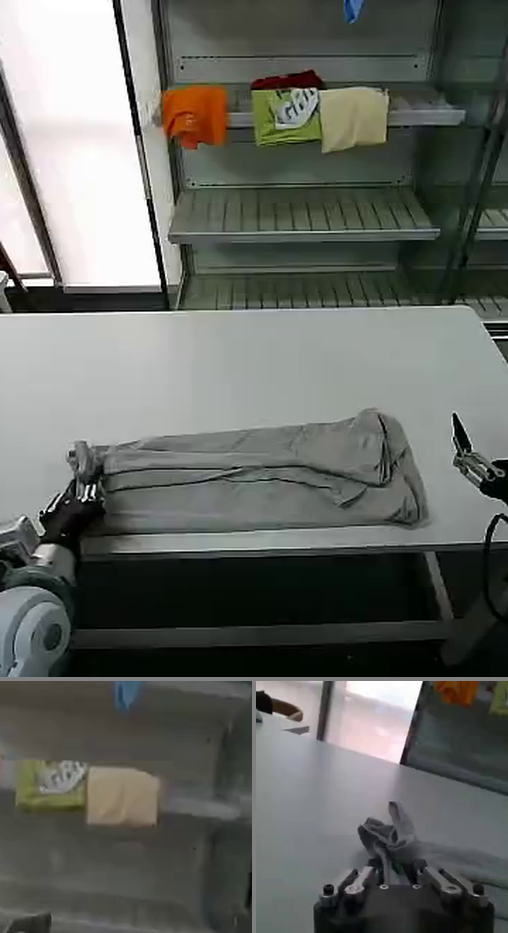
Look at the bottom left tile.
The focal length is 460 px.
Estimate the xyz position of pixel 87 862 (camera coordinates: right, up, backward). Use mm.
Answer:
(-133, -191, -1582)

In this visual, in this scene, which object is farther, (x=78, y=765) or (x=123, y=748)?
(x=123, y=748)

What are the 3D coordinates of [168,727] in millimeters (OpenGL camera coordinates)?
(151, 275, -1623)

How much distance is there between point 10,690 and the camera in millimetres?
1516

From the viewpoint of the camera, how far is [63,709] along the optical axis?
5.361 ft

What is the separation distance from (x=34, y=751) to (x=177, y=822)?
557 millimetres

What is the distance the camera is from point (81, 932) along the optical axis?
1.215m

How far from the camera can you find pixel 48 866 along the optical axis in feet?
5.198

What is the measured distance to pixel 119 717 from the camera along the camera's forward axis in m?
1.627

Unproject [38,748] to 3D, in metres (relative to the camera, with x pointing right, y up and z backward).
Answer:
(-0.306, 0.203, -1.629)

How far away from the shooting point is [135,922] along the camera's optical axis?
50.92 inches

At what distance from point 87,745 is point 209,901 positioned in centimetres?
68.3

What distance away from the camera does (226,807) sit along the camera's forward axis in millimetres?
1254

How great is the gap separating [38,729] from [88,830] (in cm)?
39.8

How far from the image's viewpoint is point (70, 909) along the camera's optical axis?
1.322 meters

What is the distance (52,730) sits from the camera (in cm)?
163.1

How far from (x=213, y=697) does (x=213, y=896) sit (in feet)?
2.141

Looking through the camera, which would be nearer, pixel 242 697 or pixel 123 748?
pixel 242 697

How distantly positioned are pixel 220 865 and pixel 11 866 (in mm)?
708

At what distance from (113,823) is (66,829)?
1.319 ft
